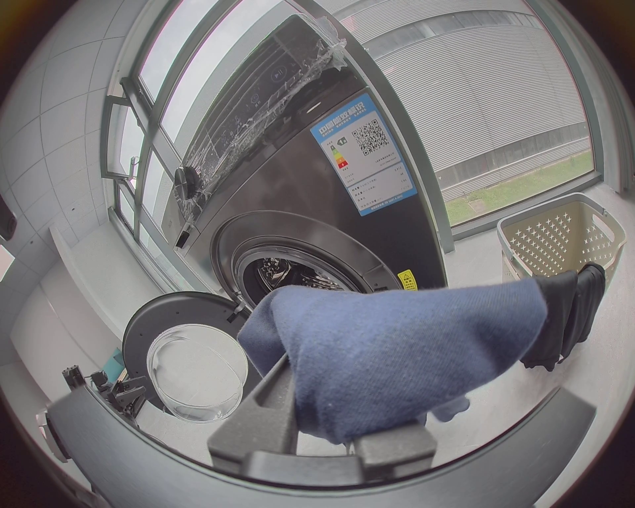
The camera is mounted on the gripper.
the washing machine @ (284, 178) compared to the spot at (387, 276), nearer: the washing machine @ (284, 178)
closest between the spot at (198, 138) and the spot at (231, 313): the spot at (198, 138)
the spot at (265, 109) z-depth: 0.141 metres
the spot at (300, 118) depth: 0.147 metres
camera depth of the spot at (327, 207): 0.202 metres
distance camera to the spot at (299, 256): 0.274 metres
